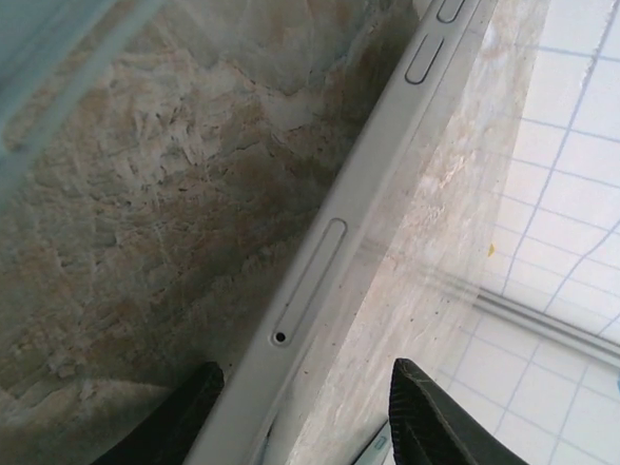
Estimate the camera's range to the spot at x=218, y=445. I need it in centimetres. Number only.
6.5

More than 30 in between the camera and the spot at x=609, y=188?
no

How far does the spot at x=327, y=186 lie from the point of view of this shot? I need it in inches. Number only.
4.3

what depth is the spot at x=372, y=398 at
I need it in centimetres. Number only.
27.2

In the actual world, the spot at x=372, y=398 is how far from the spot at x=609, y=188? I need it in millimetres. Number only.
322

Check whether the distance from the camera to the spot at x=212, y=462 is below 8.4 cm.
yes

